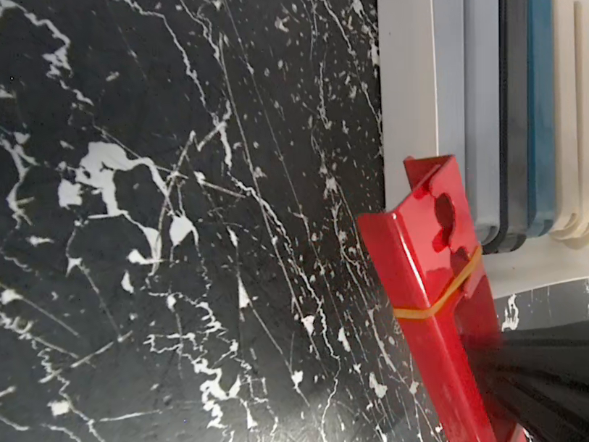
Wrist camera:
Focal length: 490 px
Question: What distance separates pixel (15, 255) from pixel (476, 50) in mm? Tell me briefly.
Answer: The Euclidean distance from pixel (15, 255) to pixel (476, 50) measures 194 millimetres.

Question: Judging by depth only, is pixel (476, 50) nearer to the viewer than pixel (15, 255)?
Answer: No

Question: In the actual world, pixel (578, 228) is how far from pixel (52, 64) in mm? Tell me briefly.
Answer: The distance separating pixel (578, 228) and pixel (52, 64) is roughly 280 millimetres.

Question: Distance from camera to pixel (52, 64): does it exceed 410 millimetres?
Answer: No

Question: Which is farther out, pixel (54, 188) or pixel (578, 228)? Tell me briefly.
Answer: Of pixel (54, 188) and pixel (578, 228), the one farther from the camera is pixel (578, 228).

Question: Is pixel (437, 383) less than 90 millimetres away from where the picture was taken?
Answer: No

